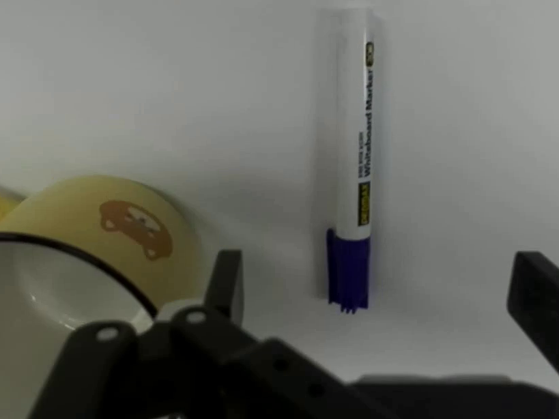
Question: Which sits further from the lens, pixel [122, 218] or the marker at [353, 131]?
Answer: The marker at [353, 131]

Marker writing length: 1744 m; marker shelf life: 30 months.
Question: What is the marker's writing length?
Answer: The marker's writing length is 1744 m.

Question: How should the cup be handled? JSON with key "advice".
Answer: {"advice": "Grip it gently and keep it steady, without knocking it against anything, as it may be breakable."}

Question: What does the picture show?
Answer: A white marker with a blue-purple cap lies on a pale surface between dark gripper fingers, with a yellow cup bearing a brown animal face at the left.

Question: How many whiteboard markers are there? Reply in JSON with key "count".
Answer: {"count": 1}

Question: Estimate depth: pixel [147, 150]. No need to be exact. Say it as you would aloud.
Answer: Two hundred nineteen millimetres

